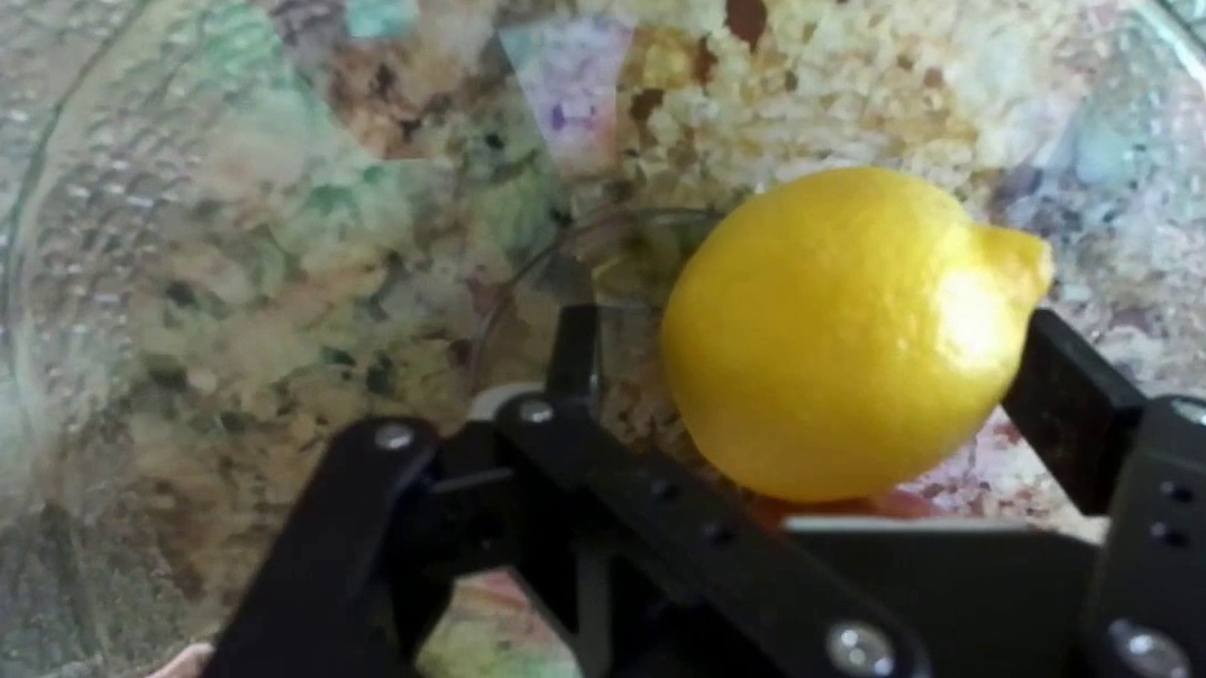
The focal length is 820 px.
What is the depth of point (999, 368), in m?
0.138
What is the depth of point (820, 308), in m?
0.136
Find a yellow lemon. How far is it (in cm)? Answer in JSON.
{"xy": [841, 331], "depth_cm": 13.4}
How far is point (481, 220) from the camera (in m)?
0.173
